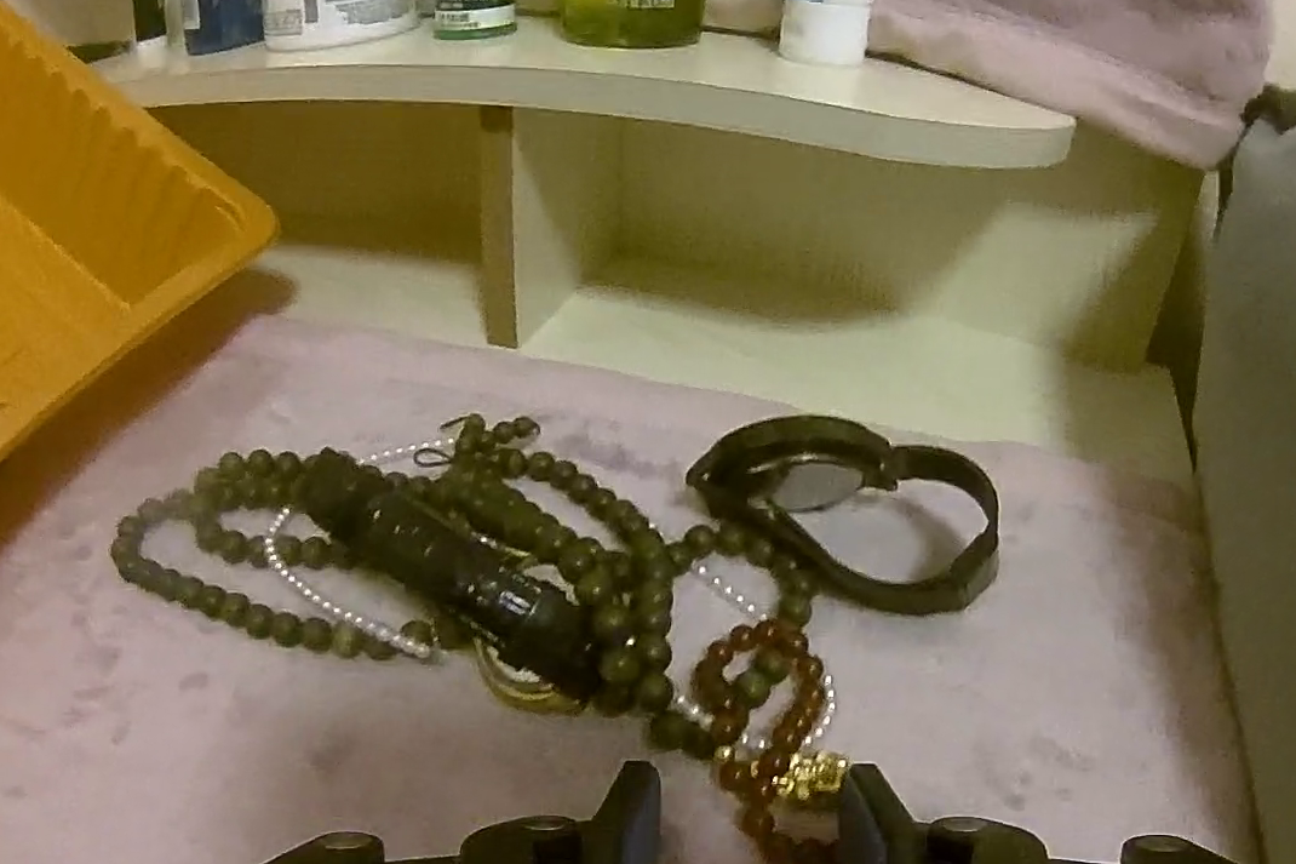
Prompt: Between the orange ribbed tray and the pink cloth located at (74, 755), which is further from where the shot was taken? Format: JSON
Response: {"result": "orange ribbed tray"}

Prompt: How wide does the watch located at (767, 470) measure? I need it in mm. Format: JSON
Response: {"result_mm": 39}

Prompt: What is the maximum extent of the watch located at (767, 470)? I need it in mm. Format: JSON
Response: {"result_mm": 77}

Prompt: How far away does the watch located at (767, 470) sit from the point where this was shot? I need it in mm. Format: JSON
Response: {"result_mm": 220}

